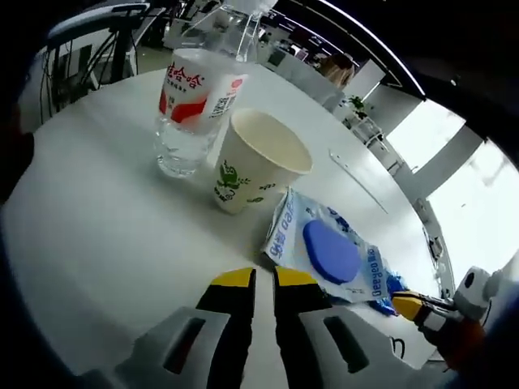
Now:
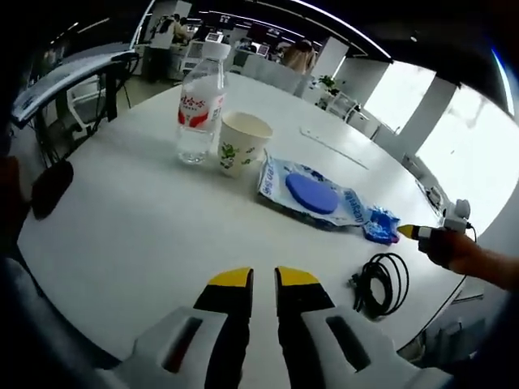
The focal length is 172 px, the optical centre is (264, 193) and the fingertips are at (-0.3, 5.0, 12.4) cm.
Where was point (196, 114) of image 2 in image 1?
[185, 100]
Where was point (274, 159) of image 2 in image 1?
[296, 194]
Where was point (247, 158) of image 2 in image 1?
[259, 196]
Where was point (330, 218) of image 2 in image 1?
[346, 291]
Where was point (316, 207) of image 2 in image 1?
[333, 276]
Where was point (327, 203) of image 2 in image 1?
[347, 267]
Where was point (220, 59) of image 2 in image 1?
[252, 15]
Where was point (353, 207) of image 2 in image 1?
[374, 275]
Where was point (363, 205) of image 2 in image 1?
[384, 272]
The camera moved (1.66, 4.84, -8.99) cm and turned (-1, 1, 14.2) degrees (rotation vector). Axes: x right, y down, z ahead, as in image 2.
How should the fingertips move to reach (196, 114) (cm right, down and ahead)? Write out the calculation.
In image 1: (185, 100)
Lens distortion: large, but it mostly cancels out here
Without the rotation = (185, 100) rotated by (1, -1, -14.2) degrees = (159, 118)
Disparity in x = 159 - 196 = -37 px
Pixels from centre = 159 - 264 = -105 px
Depth = (focal length * move right - pixels from centre * move ahead) / disparity = (172 * 1.66 - (-105) * (-8.99)) / (-37) = (285.52 - 943.95) / (-37) = -658.43 / (-37) = 17.8 cm
Right of the camera ~ -8.1 cm
Down from the camera ~ -9.4 cm
From the fingertips = (right, down, depth) - fingertips = (-8.1, -9.4, 17.8) - (-0.3, 5.0, 12.4) = (-7.8, -14.4, 5.4) cm
Between the fingers? no
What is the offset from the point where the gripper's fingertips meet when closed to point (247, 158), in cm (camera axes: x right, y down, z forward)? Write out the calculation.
In image 1: (259, 196)
Lens distortion: small
Without the rotation = (259, 196) rotated by (1, -1, -14.2) degrees = (257, 195)
Disparity in y = 195 - 158 = 37 px
Pixels from centre = 195 - 193 = 2 px
Depth = (focal length * move down - pixels from centre * move ahead) / disparity = (172 * 4.84 - 2 * (-8.99)) / 37 = (832.48 - (-17.98)) / 37 = 850.46 / 37 = 23.0 cm
Right of the camera = (x - centre x) * depth / focal length = (247 - 264) * 23.0 / 172 = -2.3 cm
Down from the camera = (y - centre y) * depth / focal length = (158 - 193) * 23.0 / 172 = -4.7 cm
From the fingertips = (right, down, depth) - fingertips = (-2.3, -4.7, 23.0) - (-0.3, 5.0, 12.4) = (-2.0, -9.7, 10.6) cm
Between the fingers? no
